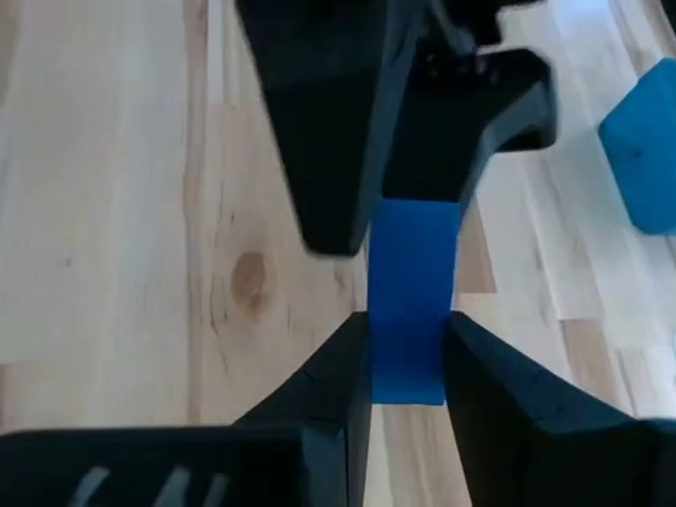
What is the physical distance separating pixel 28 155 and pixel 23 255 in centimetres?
5.1

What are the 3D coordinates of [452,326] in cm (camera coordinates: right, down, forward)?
(2.5, 1.5, 9.5)

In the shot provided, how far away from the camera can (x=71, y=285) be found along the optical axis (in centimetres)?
21.2

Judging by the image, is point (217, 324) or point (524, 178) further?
point (524, 178)

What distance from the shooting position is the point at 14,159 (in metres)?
0.23

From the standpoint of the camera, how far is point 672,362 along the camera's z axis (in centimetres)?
30.6

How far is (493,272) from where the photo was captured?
287 millimetres

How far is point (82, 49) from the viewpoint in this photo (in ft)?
0.84

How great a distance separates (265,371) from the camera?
0.732 feet

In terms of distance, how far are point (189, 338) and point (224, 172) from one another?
0.304 ft

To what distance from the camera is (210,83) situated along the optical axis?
0.897 ft

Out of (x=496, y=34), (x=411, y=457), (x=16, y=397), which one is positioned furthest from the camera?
(x=411, y=457)

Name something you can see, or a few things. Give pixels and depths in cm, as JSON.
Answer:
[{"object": "blue eraser", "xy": [411, 323], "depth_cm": 9.7}]

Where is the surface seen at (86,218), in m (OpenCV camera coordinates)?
(-0.120, -0.016, 0.225)

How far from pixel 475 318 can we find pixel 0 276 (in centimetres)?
24.0

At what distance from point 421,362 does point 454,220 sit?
0.03m

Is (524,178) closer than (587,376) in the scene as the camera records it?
No

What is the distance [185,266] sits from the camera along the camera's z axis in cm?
23.0
